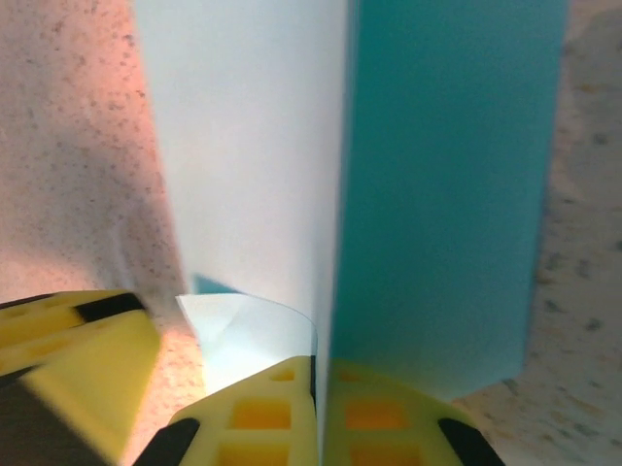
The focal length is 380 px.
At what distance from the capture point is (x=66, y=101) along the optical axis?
155mm

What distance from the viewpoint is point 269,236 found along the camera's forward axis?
99 millimetres

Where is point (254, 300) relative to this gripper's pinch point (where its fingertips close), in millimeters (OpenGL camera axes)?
(-18, 16, -18)

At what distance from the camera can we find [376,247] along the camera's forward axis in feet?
0.26

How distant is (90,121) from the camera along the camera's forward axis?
14.7 cm

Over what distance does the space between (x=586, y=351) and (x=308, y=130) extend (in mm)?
65

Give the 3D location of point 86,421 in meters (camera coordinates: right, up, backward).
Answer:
(-0.057, -0.047, -0.096)

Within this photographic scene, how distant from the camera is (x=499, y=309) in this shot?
0.07 metres

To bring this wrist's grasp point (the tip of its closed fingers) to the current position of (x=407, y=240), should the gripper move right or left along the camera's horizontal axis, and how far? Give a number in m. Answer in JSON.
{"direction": "right", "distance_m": 0.017}

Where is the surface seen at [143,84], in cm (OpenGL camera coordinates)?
(-5.2, 4.7, -11.7)

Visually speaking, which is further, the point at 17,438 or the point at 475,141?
the point at 17,438

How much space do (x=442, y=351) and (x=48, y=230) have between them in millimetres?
233

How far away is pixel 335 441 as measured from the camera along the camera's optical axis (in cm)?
5.6

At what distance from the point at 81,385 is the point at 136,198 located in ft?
0.23

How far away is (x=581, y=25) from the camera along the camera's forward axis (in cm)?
5.0

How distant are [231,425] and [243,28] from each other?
82mm

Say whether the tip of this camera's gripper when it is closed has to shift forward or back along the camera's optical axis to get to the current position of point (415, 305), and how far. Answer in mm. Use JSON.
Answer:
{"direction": "back", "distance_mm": 17}

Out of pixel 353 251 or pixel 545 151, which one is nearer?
pixel 545 151

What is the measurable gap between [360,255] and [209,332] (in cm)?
7.7

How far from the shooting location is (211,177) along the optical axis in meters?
0.11

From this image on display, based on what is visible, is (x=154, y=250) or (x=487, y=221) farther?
(x=154, y=250)

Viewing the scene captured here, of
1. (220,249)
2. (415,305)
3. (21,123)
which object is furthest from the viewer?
(21,123)

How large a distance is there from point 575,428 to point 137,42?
0.14 metres

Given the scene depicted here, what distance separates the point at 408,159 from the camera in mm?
69

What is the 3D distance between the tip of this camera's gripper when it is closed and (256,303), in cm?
2.9

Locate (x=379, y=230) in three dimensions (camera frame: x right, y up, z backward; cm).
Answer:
(1.3, 0.1, -7.7)

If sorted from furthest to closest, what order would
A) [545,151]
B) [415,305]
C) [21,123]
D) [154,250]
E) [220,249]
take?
[21,123], [154,250], [220,249], [415,305], [545,151]
